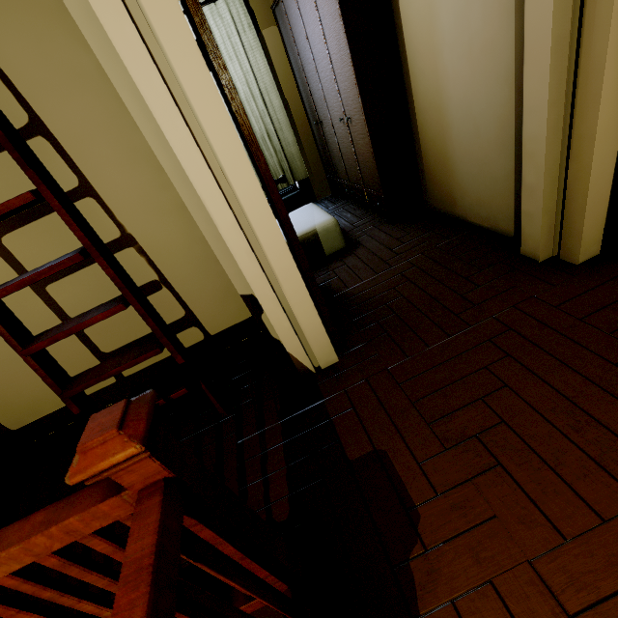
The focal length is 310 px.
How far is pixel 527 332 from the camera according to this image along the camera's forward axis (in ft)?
5.57

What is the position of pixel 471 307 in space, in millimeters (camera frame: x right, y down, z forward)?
(1051, -9, 1995)

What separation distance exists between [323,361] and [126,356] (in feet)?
3.84

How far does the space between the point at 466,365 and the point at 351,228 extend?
2.42 metres

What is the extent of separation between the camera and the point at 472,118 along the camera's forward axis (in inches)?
88.7

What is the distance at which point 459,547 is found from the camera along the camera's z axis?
43.6 inches

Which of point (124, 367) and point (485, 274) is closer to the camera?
point (124, 367)

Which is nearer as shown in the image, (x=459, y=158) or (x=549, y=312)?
(x=549, y=312)

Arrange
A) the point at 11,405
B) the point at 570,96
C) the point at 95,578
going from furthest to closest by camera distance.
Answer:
1. the point at 11,405
2. the point at 570,96
3. the point at 95,578

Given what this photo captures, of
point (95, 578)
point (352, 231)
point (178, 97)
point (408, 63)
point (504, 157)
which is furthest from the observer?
point (352, 231)

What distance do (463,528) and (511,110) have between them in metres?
2.32

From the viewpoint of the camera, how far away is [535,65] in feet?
5.09

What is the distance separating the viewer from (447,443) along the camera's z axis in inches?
55.0

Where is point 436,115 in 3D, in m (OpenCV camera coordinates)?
(1.07, -1.62, 2.59)

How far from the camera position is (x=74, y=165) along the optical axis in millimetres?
1799

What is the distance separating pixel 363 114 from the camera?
9.37 ft

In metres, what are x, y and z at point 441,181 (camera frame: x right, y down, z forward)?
(1.26, -1.21, 2.93)

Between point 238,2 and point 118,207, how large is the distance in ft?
11.3

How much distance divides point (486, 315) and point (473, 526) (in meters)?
1.18

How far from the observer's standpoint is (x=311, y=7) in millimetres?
2883

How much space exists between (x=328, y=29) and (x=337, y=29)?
0.20 m

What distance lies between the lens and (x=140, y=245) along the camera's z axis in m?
2.09

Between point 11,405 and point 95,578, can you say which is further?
point 11,405
